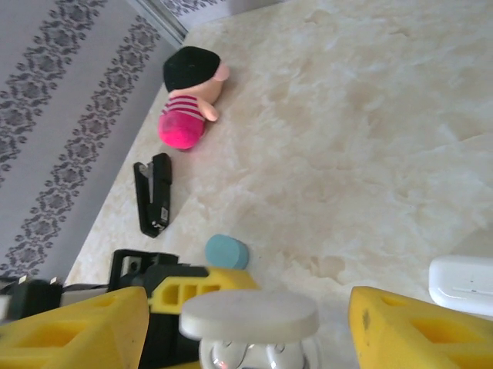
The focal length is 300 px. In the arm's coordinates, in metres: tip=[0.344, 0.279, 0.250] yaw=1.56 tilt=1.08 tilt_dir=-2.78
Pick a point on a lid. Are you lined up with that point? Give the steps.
Lid: at (250, 315)
Spot straight below the gripper: (287, 310)
Gap right in the picture ~ -0.013 m
Gap up in the picture ~ -0.001 m
Picture right, in the arm's axes = (cos(yaw), sin(yaw)) = (cos(1.56), sin(1.56)) = (0.011, 1.000)
Picture up, in the arm's axes = (-sin(yaw), cos(yaw)) = (-1.000, 0.011)
Move = gap right * picture right + gap up * picture up = -0.013 * (0.011, 1.000) + (-0.001) * (-1.000, 0.011) = (0.001, -0.013) m
New position = tip + move = (0.344, 0.279) + (0.001, -0.013) = (0.345, 0.266) m
Length of the move = sqrt(0.001**2 + (-0.013)**2) = 0.013 m
Lined up (within 0.02 m)? 0.013 < 0.02, so yes
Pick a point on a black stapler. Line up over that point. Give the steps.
Black stapler: at (152, 192)
Spot straight below the gripper: (287, 310)
Gap right in the picture ~ -0.331 m
Gap up in the picture ~ 0.231 m
Picture right, in the arm's axes = (cos(yaw), sin(yaw)) = (cos(1.56), sin(1.56)) = (0.011, 1.000)
Picture up, in the arm's axes = (-sin(yaw), cos(yaw)) = (-1.000, 0.011)
Move = gap right * picture right + gap up * picture up = -0.331 * (0.011, 1.000) + 0.231 * (-1.000, 0.011) = (-0.235, -0.328) m
New position = tip + move = (0.344, 0.279) + (-0.235, -0.328) = (0.109, -0.049) m
Length of the move = sqrt((-0.235)**2 + (-0.328)**2) = 0.403 m
Lined up before moving (within 0.02 m)? 0.403 >= 0.02, so no
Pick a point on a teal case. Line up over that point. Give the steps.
Teal case: at (227, 251)
Spot straight below the gripper: (287, 310)
Gap right in the picture ~ -0.175 m
Gap up in the picture ~ 0.102 m
Picture right, in the arm's axes = (cos(yaw), sin(yaw)) = (cos(1.56), sin(1.56)) = (0.011, 1.000)
Picture up, in the arm's axes = (-sin(yaw), cos(yaw)) = (-1.000, 0.011)
Move = gap right * picture right + gap up * picture up = -0.175 * (0.011, 1.000) + 0.102 * (-1.000, 0.011) = (-0.104, -0.174) m
New position = tip + move = (0.344, 0.279) + (-0.104, -0.174) = (0.240, 0.105) m
Length of the move = sqrt((-0.104)**2 + (-0.174)**2) = 0.203 m
Lined up before moving (within 0.02 m)? 0.203 >= 0.02, so no
